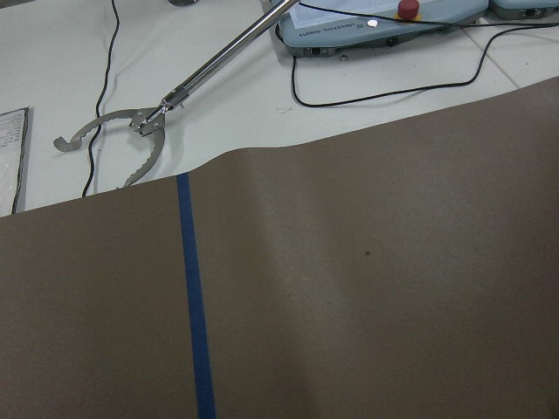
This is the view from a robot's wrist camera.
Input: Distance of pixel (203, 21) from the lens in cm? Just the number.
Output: 69.4
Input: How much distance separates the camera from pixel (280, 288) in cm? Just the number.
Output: 27.0
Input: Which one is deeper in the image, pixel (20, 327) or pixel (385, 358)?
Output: pixel (20, 327)
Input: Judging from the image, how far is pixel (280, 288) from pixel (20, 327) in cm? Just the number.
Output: 18.0
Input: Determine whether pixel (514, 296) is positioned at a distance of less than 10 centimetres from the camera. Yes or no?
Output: no
